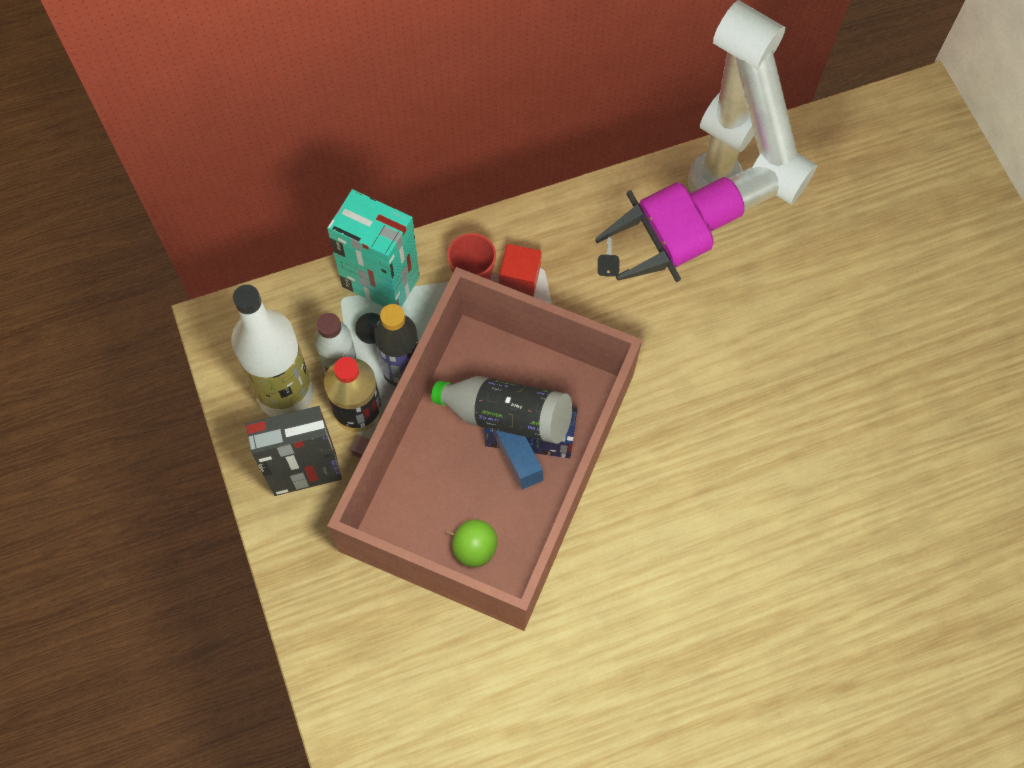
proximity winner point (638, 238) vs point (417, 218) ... point (638, 238)
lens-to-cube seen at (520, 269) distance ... 1.80 meters
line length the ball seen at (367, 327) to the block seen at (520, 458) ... 0.30 meters
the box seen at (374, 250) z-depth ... 1.68 meters
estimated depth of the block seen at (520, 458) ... 1.64 meters
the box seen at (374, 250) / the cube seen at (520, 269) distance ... 0.23 meters
